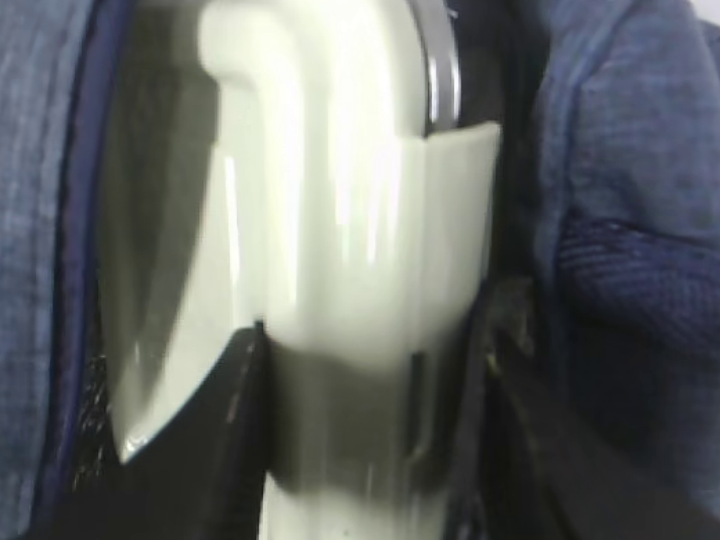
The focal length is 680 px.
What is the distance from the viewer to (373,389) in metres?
0.098

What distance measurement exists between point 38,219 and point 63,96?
20 mm

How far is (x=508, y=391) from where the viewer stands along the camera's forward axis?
0.092m

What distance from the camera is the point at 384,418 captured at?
3.92 inches

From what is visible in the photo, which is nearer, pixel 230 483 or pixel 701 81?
pixel 230 483

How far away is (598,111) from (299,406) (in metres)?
0.068

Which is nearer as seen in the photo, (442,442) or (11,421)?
(442,442)

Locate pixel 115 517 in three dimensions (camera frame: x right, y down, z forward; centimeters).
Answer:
(-2.4, 2.4, 6.8)

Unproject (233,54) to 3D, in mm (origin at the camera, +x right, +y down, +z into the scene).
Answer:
(-19, -32, 99)

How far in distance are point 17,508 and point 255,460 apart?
3.50 inches

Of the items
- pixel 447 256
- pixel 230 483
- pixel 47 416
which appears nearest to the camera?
pixel 230 483

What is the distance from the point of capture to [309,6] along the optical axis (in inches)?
3.65

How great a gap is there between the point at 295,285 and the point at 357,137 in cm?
2.3

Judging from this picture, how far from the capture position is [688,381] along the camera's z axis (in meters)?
0.115

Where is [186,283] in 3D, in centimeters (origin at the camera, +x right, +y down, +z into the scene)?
(-3.4, 0.3, 13.6)

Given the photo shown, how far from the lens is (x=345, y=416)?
10.1 centimetres

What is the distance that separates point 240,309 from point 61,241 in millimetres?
32

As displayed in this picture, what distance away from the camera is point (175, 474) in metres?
0.076

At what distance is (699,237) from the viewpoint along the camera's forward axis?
0.112m

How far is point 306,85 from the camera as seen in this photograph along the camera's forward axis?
9.2 cm

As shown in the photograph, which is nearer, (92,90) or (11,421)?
(92,90)

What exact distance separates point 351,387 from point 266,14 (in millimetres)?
55

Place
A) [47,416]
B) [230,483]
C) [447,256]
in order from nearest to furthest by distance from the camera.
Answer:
[230,483], [447,256], [47,416]
